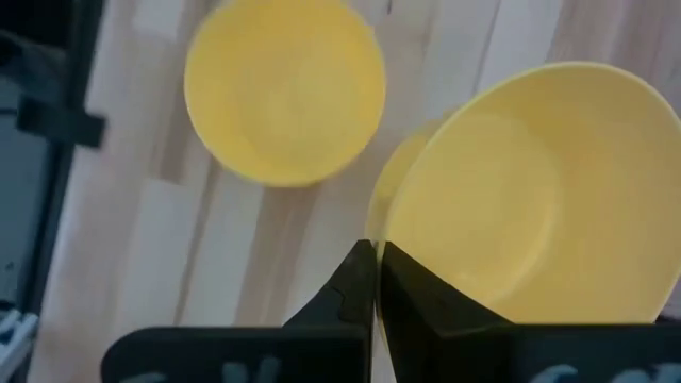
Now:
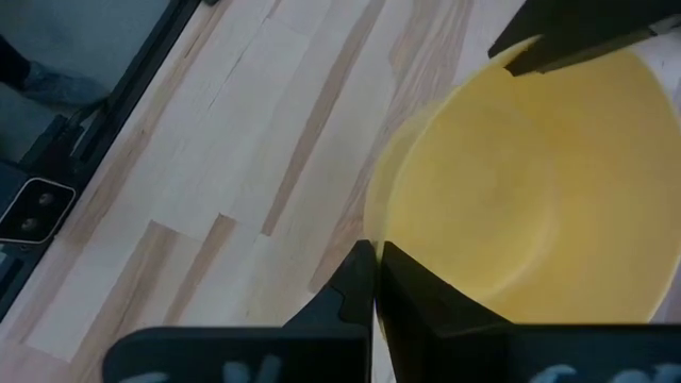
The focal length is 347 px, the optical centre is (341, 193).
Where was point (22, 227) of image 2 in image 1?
out of view
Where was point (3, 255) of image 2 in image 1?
out of view
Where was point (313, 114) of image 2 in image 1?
out of view
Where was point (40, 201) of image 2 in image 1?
out of view
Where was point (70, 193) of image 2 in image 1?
out of view
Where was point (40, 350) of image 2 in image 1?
[148, 31]
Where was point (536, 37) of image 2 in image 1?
moved
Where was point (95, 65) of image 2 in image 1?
out of view
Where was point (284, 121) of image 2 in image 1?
out of view
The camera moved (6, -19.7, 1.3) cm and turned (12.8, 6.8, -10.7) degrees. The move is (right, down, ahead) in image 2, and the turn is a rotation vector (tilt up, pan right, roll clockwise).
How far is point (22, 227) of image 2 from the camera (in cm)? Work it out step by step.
Same point in image 1: out of view, so can't triangulate
Depth by eye ≈ 21.8 cm
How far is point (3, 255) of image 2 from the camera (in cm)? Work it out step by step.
Same point in image 1: out of view, so can't triangulate
Depth by eye ≈ 24.4 cm
